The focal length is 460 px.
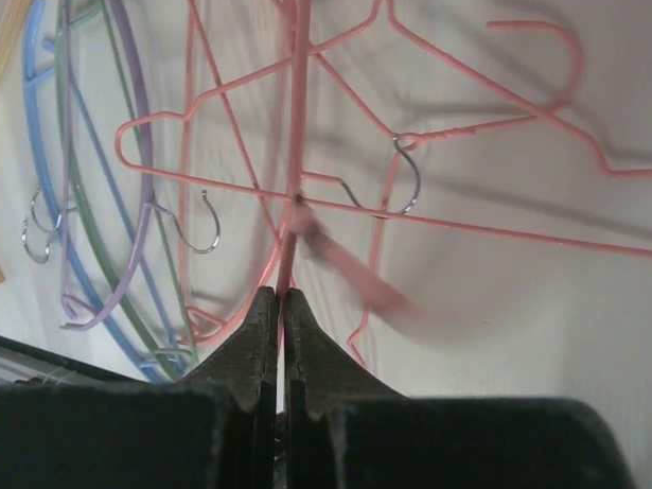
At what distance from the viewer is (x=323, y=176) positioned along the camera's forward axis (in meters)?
0.333

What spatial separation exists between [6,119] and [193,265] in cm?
27.8

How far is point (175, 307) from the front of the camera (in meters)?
0.441

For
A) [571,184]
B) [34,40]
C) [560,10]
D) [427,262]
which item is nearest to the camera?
[560,10]

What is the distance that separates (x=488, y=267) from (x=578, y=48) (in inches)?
5.25

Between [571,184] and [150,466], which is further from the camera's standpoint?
[571,184]

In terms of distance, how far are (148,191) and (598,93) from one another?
346 millimetres

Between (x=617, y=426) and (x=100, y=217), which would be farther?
(x=100, y=217)

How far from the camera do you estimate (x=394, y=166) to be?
0.309 m

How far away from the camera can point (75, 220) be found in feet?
1.526

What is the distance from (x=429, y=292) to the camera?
32.7cm

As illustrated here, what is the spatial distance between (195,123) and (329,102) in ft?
0.392

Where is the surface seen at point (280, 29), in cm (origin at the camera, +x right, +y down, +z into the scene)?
(-3.2, -14.8, 31.1)

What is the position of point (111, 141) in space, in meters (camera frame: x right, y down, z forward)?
(-0.200, -0.096, 0.410)

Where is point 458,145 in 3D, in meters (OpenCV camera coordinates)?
(0.081, -0.061, 0.289)

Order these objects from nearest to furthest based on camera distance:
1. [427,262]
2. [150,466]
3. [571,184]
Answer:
[150,466] < [571,184] < [427,262]

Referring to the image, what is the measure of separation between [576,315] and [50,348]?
59.0cm

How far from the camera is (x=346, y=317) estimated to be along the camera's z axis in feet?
1.187

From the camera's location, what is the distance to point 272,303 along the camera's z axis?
0.127 meters

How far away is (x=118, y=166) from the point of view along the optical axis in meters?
0.416

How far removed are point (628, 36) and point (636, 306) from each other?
14.7 centimetres

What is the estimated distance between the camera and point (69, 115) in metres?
0.422
